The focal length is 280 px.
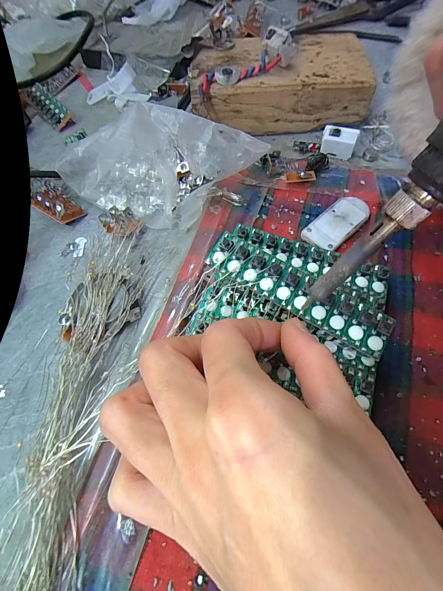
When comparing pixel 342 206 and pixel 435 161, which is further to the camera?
pixel 342 206

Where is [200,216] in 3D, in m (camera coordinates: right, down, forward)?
(-0.014, -0.054, 0.192)

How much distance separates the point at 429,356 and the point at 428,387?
17 millimetres

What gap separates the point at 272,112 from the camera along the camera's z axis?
231 millimetres

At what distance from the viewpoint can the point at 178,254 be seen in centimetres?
19.5

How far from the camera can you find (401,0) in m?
0.344

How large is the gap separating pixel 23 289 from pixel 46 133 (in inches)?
6.54

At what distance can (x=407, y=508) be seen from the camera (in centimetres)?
6.8

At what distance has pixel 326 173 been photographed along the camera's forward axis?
21.9cm

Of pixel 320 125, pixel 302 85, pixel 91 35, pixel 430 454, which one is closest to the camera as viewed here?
pixel 430 454

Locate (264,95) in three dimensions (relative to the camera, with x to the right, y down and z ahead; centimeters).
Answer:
(3.4, -15.5, 21.9)

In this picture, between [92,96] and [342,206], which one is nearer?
[342,206]

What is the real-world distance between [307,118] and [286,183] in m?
0.072

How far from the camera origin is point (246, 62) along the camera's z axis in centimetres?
23.1

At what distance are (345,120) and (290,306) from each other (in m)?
0.197

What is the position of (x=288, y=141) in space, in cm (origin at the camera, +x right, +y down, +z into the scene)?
(5.8, -13.3, 24.5)

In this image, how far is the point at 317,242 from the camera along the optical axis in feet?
0.607

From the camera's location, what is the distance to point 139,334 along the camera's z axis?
17.0cm

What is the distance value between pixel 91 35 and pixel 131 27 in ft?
0.154

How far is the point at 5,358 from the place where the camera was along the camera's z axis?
6.50 inches

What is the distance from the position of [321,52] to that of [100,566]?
14.25 inches

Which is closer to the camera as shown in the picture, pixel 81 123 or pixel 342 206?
pixel 342 206

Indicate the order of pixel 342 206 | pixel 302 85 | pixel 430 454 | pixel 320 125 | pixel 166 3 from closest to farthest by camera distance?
pixel 430 454, pixel 342 206, pixel 302 85, pixel 320 125, pixel 166 3
